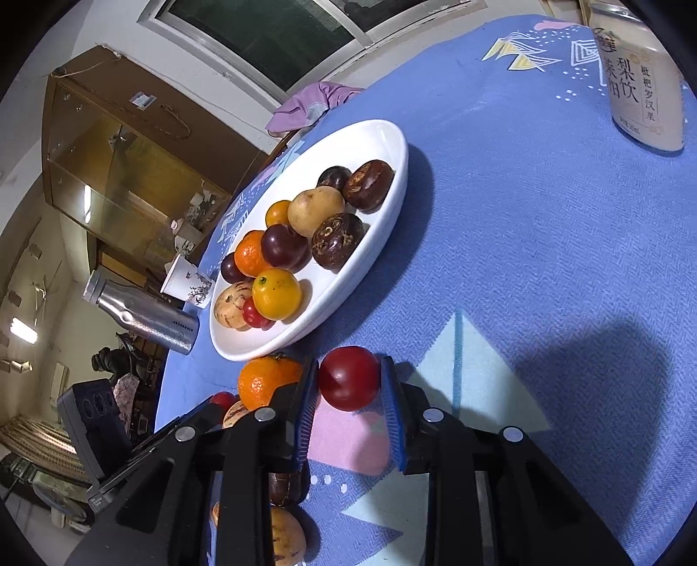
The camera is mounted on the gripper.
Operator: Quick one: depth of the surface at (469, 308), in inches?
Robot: 4.8in
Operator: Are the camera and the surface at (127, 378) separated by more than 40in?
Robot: yes
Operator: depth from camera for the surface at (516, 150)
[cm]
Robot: 13.5cm
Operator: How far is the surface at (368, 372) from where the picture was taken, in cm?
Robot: 11.8cm
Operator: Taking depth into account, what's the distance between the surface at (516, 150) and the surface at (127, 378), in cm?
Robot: 352.3cm
